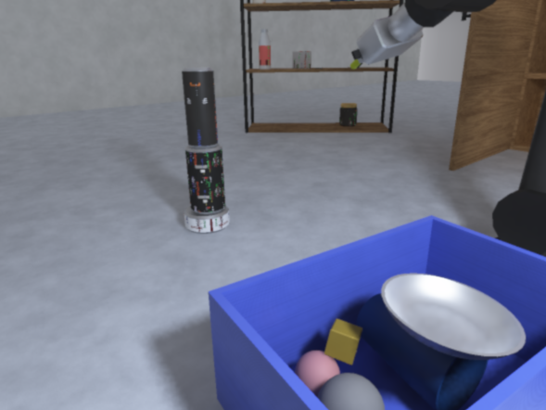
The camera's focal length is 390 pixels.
Is the can located at column 206, row 221 farther from the camera than point column 352, row 265, or is it the other way around?
[A] point column 352, row 265
[B] the can located at column 206, row 221
Answer: [B] the can located at column 206, row 221
Taking point column 1, row 360 as the closer one, how much farther is point column 430, row 212?
[A] 14.7 in
[B] 35.1 in
[C] 9.5 in
[D] 22.7 in
Answer: [A] 14.7 in
How far is point column 399, row 147 from where the picture was taken?
[A] 53.7 in
[B] 109.6 in
[C] 223.6 in
[D] 456.1 in
Answer: [A] 53.7 in
